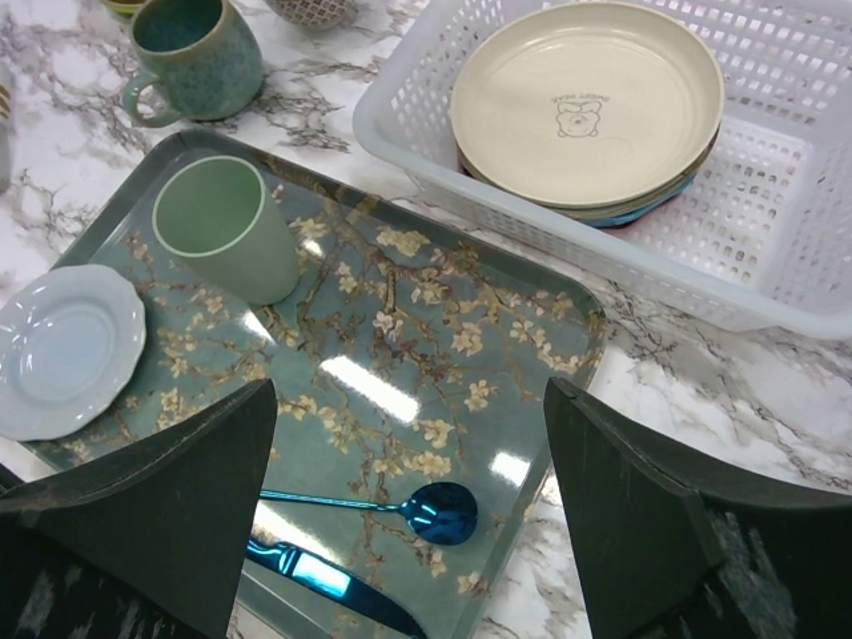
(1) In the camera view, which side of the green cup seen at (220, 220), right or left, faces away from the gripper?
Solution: Left.
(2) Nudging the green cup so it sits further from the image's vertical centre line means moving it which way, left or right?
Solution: Left.
